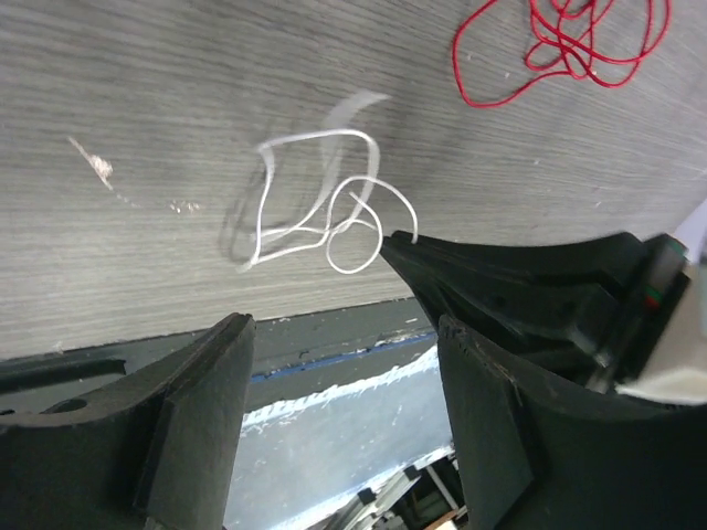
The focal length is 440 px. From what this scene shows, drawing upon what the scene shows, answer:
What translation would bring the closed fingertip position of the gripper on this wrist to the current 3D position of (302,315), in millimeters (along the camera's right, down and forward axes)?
(-31, 13, 135)

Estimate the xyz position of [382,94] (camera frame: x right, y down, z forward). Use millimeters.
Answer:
(13, -78, 194)

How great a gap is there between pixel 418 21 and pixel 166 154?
0.375 feet

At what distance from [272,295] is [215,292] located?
3.6cm

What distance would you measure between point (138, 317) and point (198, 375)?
0.452 feet

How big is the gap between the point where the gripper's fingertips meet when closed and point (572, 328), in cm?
7.7

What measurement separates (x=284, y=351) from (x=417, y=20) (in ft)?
0.715

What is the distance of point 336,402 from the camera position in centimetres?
40.9

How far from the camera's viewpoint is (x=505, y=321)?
0.568ft

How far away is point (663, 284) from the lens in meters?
0.156

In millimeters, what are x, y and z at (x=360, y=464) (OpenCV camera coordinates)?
(9, 283, 621)

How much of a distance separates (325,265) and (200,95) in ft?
0.421

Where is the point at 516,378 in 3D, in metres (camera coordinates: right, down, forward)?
(0.033, 0.022, 0.088)

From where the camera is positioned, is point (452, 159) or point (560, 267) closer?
point (560, 267)

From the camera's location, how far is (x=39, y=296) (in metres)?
0.173

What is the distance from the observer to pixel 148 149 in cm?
15.6

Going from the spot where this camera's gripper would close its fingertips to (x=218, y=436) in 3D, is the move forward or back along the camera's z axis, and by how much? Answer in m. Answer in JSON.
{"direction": "back", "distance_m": 0.043}

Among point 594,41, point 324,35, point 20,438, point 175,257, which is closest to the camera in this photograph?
point 20,438

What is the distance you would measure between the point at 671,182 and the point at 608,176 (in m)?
0.175

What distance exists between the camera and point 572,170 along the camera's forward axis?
1.124ft

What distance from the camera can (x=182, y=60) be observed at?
0.465 ft

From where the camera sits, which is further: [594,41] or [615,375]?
[594,41]

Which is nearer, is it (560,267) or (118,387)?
(118,387)

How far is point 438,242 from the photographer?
0.720ft

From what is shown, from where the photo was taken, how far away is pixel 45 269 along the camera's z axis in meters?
0.167

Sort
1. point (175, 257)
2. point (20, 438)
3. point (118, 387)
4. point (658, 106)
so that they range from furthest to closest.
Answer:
point (658, 106) → point (175, 257) → point (118, 387) → point (20, 438)

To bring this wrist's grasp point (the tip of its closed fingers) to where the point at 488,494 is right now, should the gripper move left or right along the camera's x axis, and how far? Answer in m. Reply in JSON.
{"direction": "right", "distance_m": 0.033}
